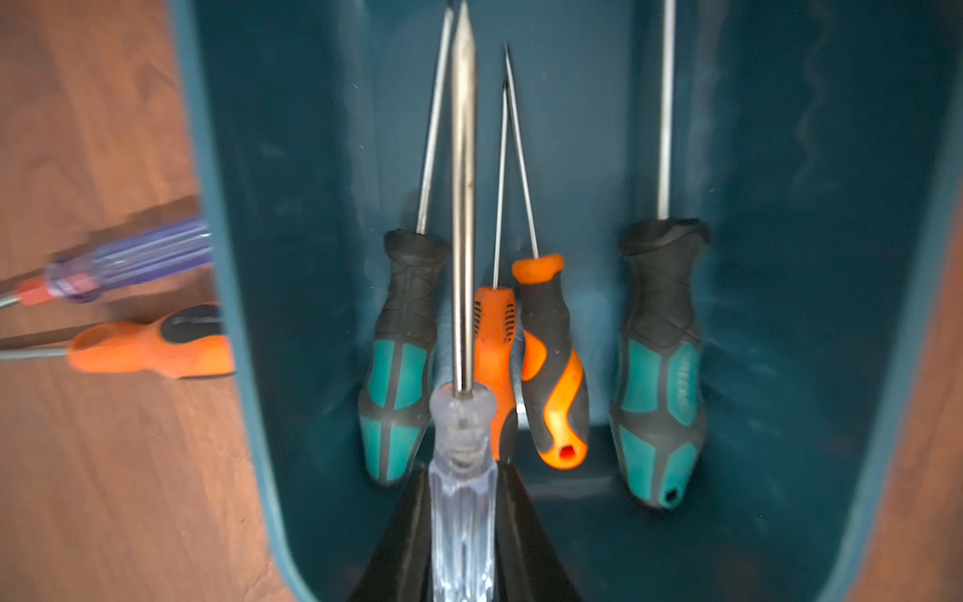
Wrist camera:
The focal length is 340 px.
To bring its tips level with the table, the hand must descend 6.2cm.
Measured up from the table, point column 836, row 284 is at 5.1cm.
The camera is 14.2cm above the table.
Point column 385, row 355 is 2.4cm above the table.
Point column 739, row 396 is 2.9cm above the table.
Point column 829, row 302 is 5.0cm above the table.
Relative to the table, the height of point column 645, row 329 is 2.3cm.
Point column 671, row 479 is 3.0cm above the table.
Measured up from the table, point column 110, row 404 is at 0.0cm.
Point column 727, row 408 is 2.5cm above the table.
